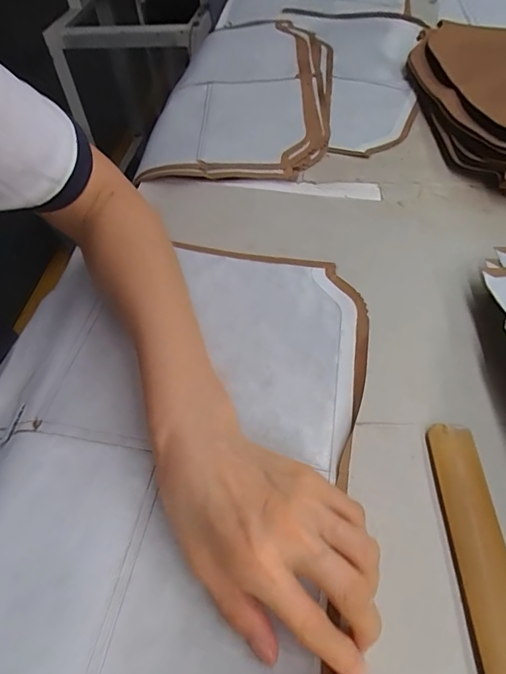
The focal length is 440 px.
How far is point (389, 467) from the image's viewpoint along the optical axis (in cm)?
29.7

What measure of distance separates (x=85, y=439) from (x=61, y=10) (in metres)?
1.580

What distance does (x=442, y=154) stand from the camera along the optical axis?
51.8cm

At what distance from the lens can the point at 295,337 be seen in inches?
14.26

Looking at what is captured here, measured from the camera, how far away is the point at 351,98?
628 millimetres

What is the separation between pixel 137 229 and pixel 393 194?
0.296m

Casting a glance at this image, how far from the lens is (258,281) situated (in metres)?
0.408

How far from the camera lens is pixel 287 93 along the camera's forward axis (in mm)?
604

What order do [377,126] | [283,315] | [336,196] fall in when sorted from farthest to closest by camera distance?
[377,126], [336,196], [283,315]

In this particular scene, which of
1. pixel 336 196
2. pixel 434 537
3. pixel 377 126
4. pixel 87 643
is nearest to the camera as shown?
pixel 87 643

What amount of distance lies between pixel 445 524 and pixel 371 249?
10.64 inches

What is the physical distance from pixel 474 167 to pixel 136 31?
1396 mm

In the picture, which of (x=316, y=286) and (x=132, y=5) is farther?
(x=132, y=5)

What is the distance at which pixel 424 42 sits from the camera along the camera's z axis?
0.662 m

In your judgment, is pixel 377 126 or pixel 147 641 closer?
pixel 147 641

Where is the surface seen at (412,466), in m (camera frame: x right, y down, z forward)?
(0.109, 0.089, 0.298)

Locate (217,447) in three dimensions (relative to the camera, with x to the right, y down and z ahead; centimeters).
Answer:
(-2.0, 6.2, 24.5)

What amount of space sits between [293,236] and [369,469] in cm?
27.2

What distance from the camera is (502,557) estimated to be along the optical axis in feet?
0.857

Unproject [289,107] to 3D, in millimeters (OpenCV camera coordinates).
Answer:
(49, -309, 587)

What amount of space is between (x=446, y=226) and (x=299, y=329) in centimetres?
19.6

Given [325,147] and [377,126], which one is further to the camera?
[377,126]

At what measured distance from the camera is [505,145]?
0.461m
